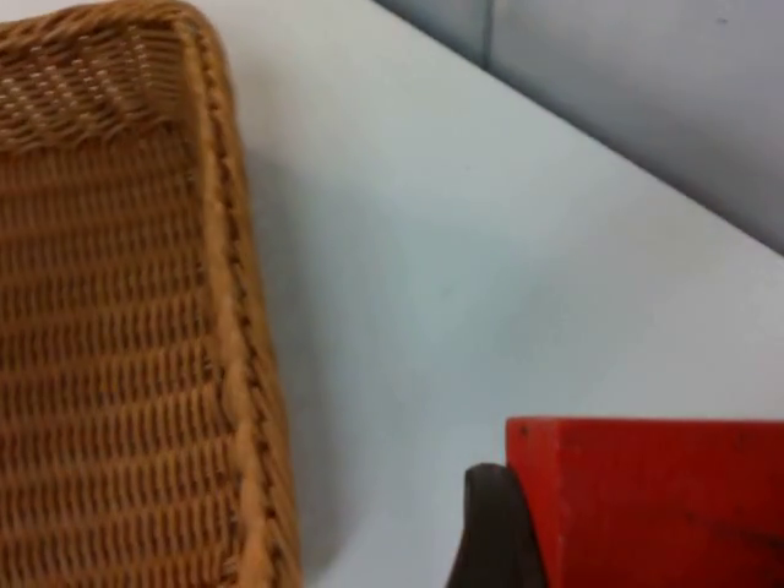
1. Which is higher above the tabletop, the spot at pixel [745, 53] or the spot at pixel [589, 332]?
the spot at pixel [745, 53]
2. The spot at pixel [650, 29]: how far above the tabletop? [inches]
2.1 inches
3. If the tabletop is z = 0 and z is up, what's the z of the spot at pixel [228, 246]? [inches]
2.5 inches
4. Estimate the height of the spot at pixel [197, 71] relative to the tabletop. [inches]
2.4 inches
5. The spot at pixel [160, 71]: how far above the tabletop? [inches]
1.6 inches
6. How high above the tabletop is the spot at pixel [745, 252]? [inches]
0.0 inches
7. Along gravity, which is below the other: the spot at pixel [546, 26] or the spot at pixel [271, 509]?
the spot at pixel [546, 26]
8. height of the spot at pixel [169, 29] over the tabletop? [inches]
2.3 inches
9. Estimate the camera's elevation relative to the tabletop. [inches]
13.5 inches
